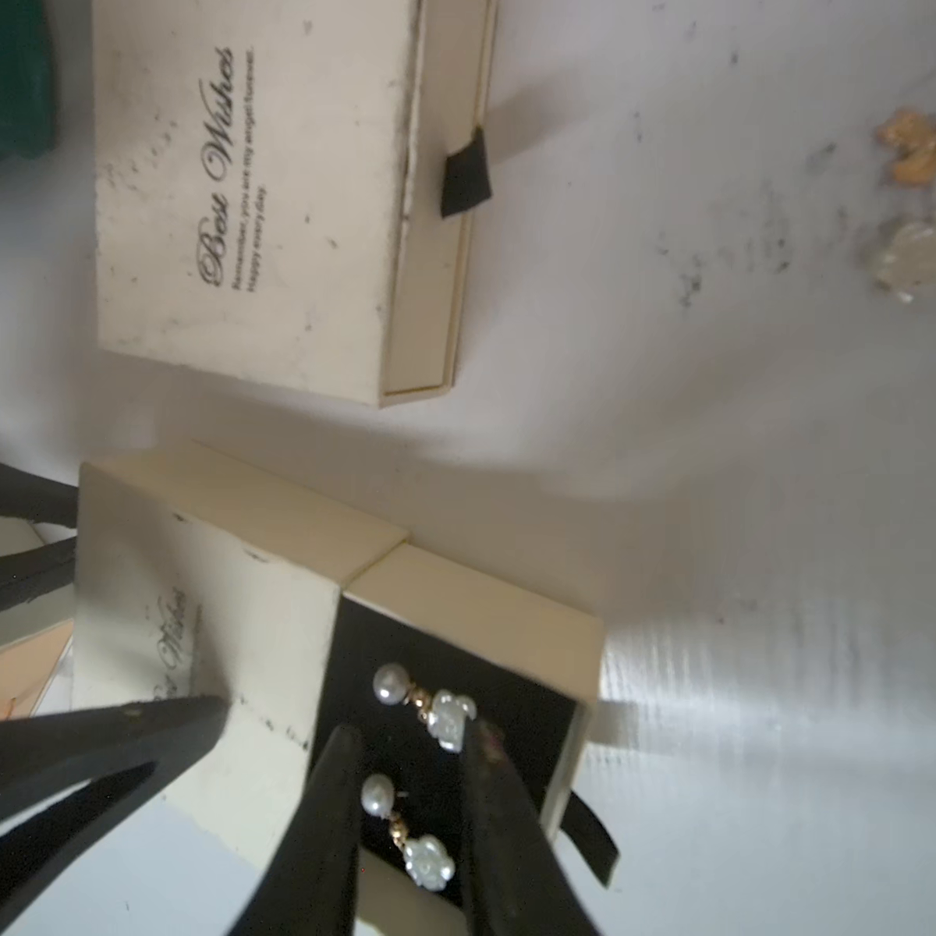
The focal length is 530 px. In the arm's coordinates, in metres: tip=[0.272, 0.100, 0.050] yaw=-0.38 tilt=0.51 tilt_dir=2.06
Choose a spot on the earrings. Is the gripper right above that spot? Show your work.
Earrings: at (379, 796)
Where the gripper would land: (416, 732)
Gap right in the picture ~ -0.007 m
Gap up in the picture ~ -0.014 m
Picture right, in the arm's axes = (cos(yaw), sin(yaw)) = (cos(-0.38), sin(-0.38)) = (0.929, -0.371)
Picture up, in the arm's axes = (-sin(yaw), cos(yaw)) = (0.371, 0.929)
Move = gap right * picture right + gap up * picture up = -0.007 * (0.929, -0.371) + (-0.014) * (0.371, 0.929) = (-0.012, -0.010) m
Target = tip + move = (0.272, 0.100) + (-0.012, -0.010) = (0.260, 0.090) m
Distance to move = sqrt((-0.012)**2 + (-0.010)**2) = 0.016 m
Lined up (within 0.02 m)? 0.016 < 0.02, so yes
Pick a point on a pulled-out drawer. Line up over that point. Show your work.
Pulled-out drawer: at (501, 625)
Where the gripper would land: (416, 732)
Gap right in the picture ~ 0.013 m
Gap up in the picture ~ 0.018 m
Picture right, in the arm's axes = (cos(yaw), sin(yaw)) = (cos(-0.38), sin(-0.38)) = (0.929, -0.371)
Picture up, in the arm's axes = (-sin(yaw), cos(yaw)) = (0.371, 0.929)
Move = gap right * picture right + gap up * picture up = 0.013 * (0.929, -0.371) + 0.018 * (0.371, 0.929) = (0.019, 0.012) m
Target = tip + move = (0.272, 0.100) + (0.019, 0.012) = (0.291, 0.112) m
Distance to move = sqrt(0.019**2 + 0.012**2) = 0.022 m
Lined up before the move (within 0.02 m)? 0.022 >= 0.02, so no
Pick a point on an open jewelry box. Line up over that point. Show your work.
Open jewelry box: at (209, 640)
Where the gripper would land: (416, 732)
Gap right in the picture ~ -0.053 m
Gap up in the picture ~ 0.007 m
Picture right, in the arm's axes = (cos(yaw), sin(yaw)) = (cos(-0.38), sin(-0.38)) = (0.929, -0.371)
Picture up, in the arm's axes = (-sin(yaw), cos(yaw)) = (0.371, 0.929)
Move = gap right * picture right + gap up * picture up = -0.053 * (0.929, -0.371) + 0.007 * (0.371, 0.929) = (-0.047, 0.026) m
Target = tip + move = (0.272, 0.100) + (-0.047, 0.026) = (0.225, 0.126) m
Distance to move = sqrt((-0.047)**2 + 0.026**2) = 0.054 m
Lined up before the move (within 0.02 m)? 0.054 >= 0.02, so no
